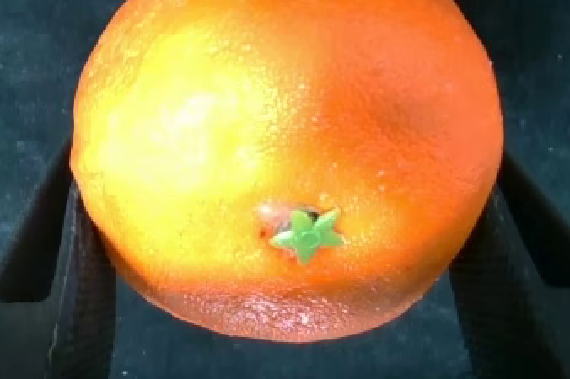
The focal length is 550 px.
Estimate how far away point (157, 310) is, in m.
0.154
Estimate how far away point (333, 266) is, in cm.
8.0
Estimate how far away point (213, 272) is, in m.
0.082
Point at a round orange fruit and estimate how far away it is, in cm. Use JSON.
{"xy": [287, 137], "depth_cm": 7.1}
